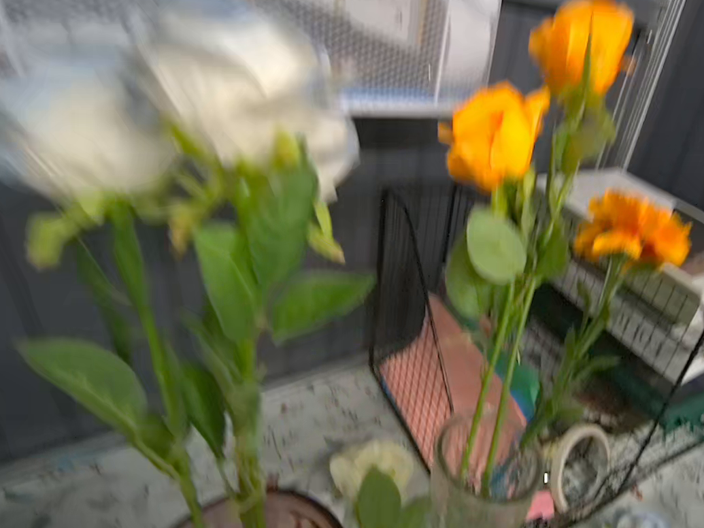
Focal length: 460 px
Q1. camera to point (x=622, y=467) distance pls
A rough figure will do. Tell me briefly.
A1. Seen from the camera, point (x=622, y=467) lies at a depth of 46 centimetres.

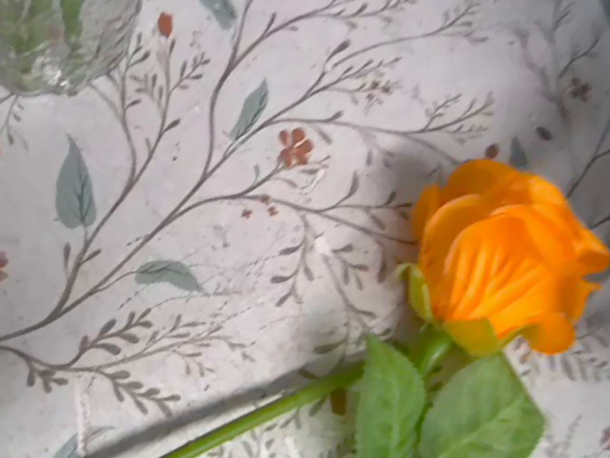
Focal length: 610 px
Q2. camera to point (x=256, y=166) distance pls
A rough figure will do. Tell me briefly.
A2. Seen from the camera, point (x=256, y=166) lies at a depth of 24 centimetres.

